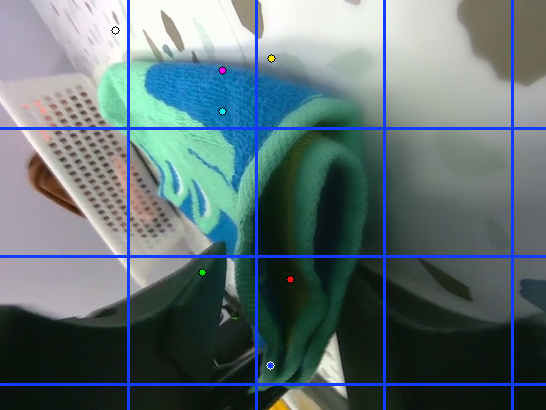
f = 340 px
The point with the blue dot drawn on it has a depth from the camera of 12cm.
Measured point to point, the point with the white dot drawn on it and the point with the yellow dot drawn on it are 19cm apart.
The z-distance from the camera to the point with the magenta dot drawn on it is 12cm.
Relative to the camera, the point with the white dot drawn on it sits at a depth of 23cm.
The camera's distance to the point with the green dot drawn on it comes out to 10cm.
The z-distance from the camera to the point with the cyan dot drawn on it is 12cm.
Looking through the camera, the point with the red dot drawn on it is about 11cm away.
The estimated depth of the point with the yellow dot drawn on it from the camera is 11cm.
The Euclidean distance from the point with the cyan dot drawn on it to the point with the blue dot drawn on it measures 9cm.
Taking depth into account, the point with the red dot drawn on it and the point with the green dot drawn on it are 3cm apart.
